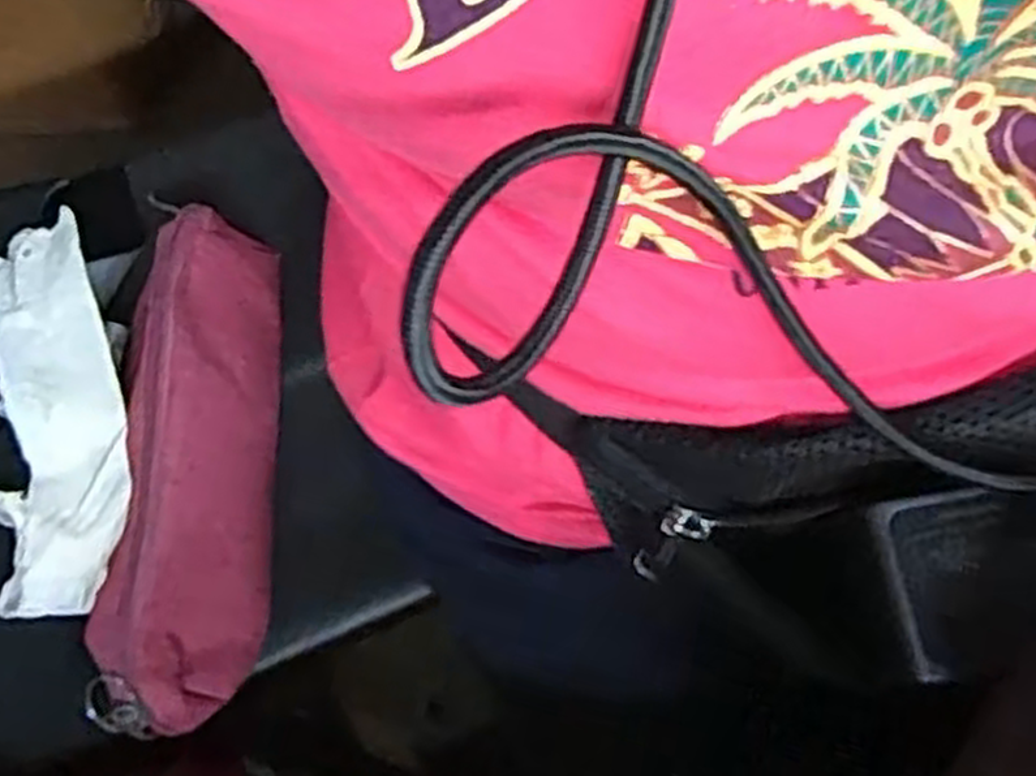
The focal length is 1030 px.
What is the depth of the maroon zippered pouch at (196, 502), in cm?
46.9
